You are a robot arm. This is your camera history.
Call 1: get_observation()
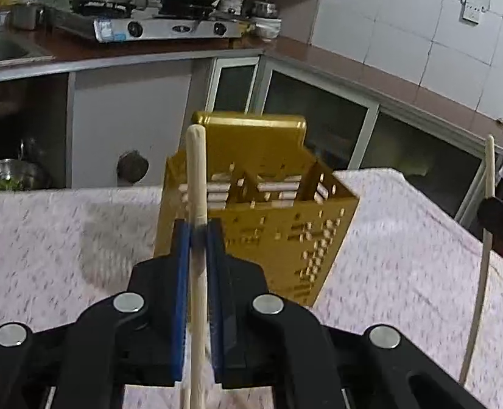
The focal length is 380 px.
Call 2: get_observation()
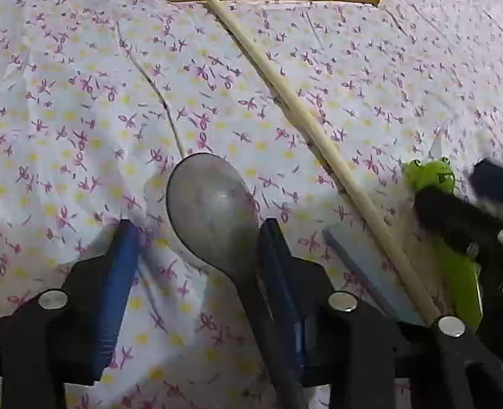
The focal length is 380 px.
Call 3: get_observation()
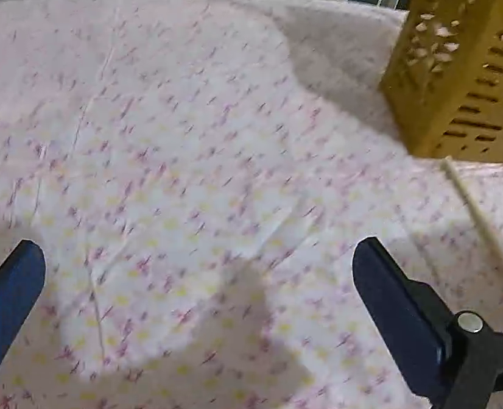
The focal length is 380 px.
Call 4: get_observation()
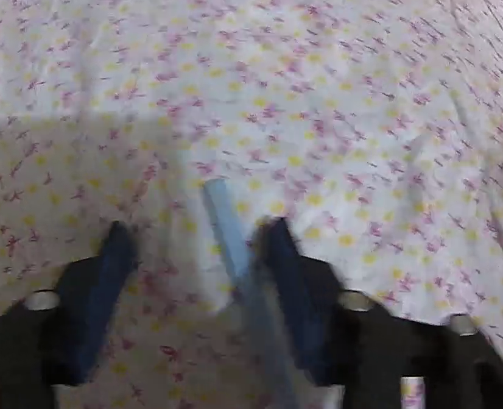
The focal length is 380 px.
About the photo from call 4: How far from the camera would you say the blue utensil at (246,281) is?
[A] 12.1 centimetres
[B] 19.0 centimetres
A
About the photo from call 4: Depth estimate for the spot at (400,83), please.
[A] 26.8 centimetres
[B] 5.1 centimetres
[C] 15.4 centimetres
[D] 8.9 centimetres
C
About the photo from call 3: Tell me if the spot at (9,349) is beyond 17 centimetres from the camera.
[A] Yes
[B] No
B
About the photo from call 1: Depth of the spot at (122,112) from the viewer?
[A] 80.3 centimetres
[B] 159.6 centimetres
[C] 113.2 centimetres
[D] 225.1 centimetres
C
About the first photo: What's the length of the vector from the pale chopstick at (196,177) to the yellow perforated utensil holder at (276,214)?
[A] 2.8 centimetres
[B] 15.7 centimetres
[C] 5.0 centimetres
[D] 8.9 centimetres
B
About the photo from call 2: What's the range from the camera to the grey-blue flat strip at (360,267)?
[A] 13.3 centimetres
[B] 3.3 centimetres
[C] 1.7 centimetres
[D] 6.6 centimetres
A
